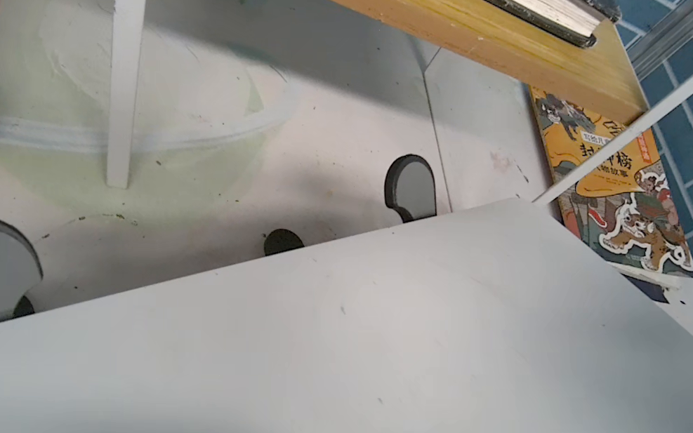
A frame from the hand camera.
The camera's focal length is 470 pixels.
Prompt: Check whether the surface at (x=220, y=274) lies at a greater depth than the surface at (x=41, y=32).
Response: no

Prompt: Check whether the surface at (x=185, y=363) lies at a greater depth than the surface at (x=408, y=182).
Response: no

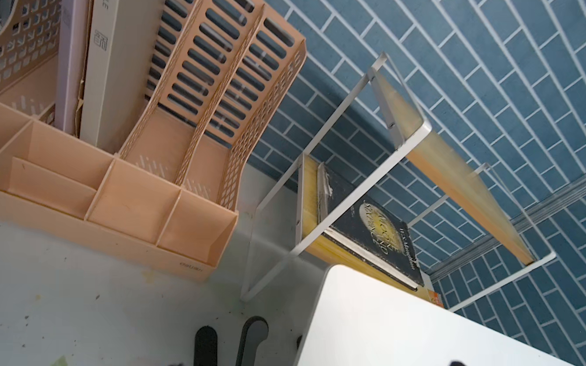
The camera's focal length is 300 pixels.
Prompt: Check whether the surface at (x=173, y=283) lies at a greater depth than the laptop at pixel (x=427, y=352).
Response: yes

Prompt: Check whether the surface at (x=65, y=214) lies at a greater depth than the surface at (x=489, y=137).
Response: no

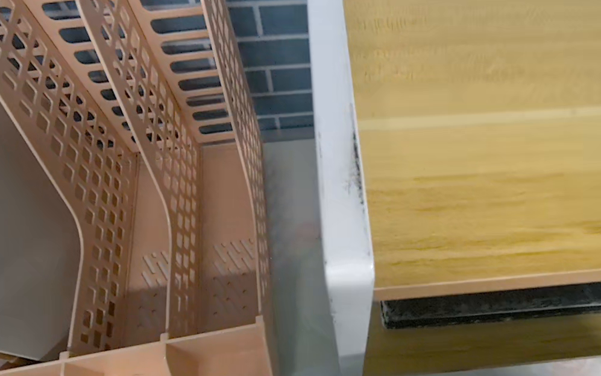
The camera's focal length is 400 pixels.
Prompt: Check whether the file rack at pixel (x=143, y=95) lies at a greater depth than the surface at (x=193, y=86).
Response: no

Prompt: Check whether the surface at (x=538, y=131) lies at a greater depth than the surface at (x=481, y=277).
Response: yes

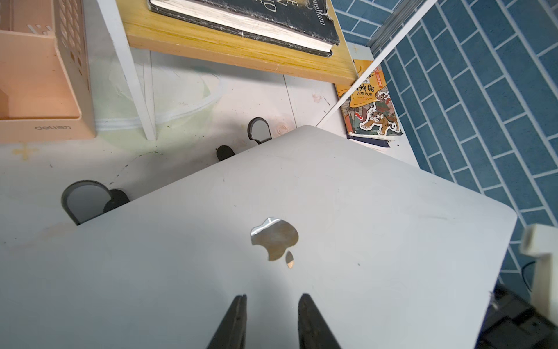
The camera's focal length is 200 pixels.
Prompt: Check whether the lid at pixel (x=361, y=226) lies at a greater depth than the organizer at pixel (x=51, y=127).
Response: no

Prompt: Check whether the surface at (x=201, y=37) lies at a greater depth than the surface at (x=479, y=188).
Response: no

